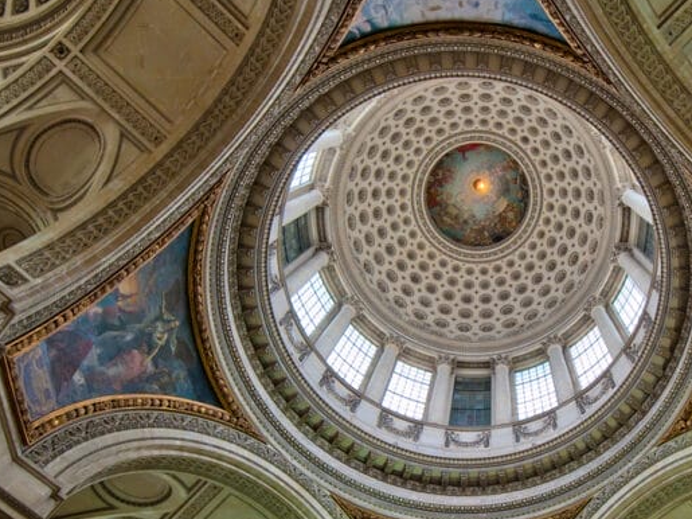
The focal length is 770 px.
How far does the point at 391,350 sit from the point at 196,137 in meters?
12.2

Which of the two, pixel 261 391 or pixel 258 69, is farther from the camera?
pixel 261 391

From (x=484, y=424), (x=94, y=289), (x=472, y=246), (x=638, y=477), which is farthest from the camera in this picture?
(x=472, y=246)

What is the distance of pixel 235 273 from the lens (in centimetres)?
1619

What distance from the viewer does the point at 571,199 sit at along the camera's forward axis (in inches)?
952

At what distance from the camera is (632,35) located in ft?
36.4

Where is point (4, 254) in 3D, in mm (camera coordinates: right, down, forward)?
(-4465, -23, 11265)

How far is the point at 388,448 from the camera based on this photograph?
17591mm

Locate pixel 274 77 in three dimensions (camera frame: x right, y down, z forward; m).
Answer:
(-1.01, -2.75, 12.32)

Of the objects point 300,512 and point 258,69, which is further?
point 300,512

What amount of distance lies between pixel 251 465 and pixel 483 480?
5.36 meters

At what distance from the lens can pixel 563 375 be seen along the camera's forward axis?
69.2 ft

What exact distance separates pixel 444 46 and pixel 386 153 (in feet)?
35.9

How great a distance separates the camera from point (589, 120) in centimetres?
1437

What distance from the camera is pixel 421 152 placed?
83.1 ft

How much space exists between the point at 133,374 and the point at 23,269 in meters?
3.38

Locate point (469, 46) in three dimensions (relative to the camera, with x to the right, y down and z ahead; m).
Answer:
(2.25, -3.81, 13.92)

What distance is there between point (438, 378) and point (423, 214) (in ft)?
19.3

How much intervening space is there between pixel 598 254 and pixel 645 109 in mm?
12464

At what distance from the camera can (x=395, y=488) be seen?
16969mm

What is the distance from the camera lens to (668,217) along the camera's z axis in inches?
582

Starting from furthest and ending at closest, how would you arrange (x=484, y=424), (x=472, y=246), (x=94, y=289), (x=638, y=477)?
1. (x=472, y=246)
2. (x=484, y=424)
3. (x=638, y=477)
4. (x=94, y=289)

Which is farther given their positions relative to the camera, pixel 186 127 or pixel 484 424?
pixel 484 424
